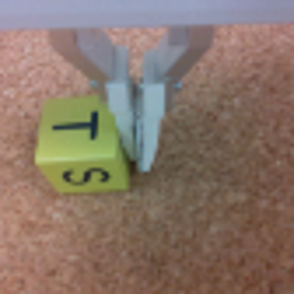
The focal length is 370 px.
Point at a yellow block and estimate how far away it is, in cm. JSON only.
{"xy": [78, 148], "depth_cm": 15.8}
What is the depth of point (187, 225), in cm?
17.3
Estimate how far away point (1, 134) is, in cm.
20.5
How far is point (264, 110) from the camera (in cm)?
20.0
